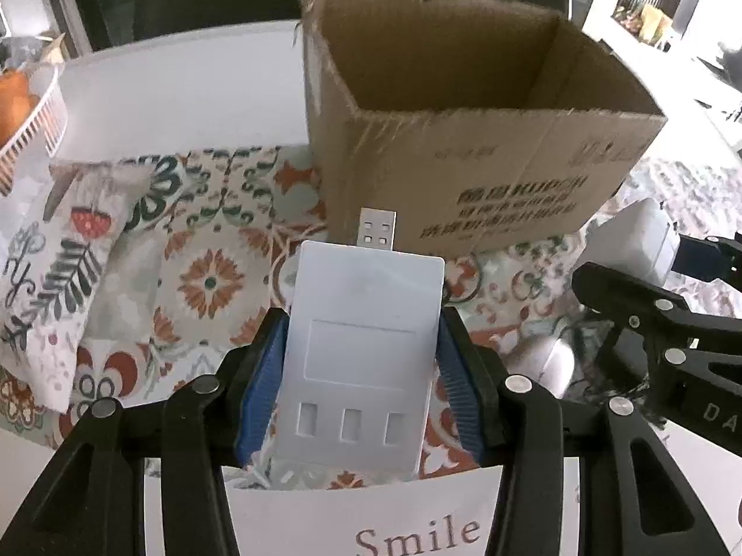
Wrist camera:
Q1. Is the open brown cardboard box seen at [459, 155] a place that the flat white rectangular USB hub reaches by moving closer to the camera or farther from the camera? Format: JSON
A1. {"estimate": "farther"}

Q2. Hey, can you tell me if the flat white rectangular USB hub is narrower than 100 millimeters? Format: JSON
A2. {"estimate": true}

Q3. Regarding the picture, is the flat white rectangular USB hub down or up from the open brown cardboard box seen at [459, 155]? Format: JSON
A3. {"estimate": "down"}

